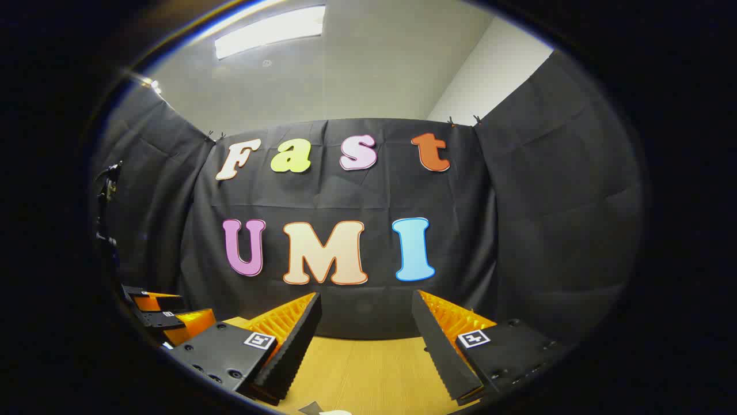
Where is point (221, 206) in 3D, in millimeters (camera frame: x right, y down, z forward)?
(-795, -36, 772)

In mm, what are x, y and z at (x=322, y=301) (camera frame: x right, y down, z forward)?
(-192, 428, 685)

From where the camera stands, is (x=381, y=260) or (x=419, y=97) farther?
(x=419, y=97)

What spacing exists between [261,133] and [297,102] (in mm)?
1398

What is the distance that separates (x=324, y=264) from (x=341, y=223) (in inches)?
8.56

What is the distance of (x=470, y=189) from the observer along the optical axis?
858 mm

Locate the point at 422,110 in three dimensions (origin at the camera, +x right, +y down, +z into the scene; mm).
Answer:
(778, -1610, 2137)

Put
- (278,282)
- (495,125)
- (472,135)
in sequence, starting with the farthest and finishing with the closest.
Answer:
(472,135), (495,125), (278,282)

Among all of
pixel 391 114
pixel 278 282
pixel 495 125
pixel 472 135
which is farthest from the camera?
pixel 391 114

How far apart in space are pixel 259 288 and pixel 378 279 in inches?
21.77

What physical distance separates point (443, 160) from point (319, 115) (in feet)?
6.878

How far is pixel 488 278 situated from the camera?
0.746 meters

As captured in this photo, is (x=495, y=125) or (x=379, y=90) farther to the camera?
(x=379, y=90)

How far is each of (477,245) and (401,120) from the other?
0.916m

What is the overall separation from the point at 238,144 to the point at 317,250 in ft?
3.165

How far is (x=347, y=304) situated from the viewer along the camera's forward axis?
2.247 feet

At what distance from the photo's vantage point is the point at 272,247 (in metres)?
0.734

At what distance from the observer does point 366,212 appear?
0.825 meters

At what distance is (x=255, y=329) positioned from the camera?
0.247ft

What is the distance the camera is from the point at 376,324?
660 millimetres

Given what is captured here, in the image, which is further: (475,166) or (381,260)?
(475,166)

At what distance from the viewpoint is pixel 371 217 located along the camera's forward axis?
818mm

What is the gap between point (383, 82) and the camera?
1.635 metres
